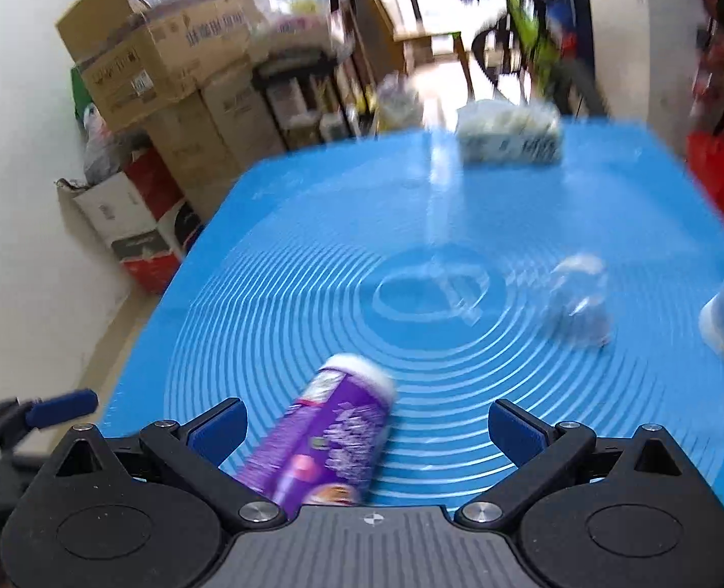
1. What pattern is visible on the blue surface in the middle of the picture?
Concentric rings
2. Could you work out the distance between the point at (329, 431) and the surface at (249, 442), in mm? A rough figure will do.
111 millimetres.
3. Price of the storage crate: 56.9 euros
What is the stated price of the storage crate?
56.9 euros
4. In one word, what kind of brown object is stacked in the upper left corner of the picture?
Boxes
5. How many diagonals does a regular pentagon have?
Five diagonals
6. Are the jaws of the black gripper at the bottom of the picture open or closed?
Open
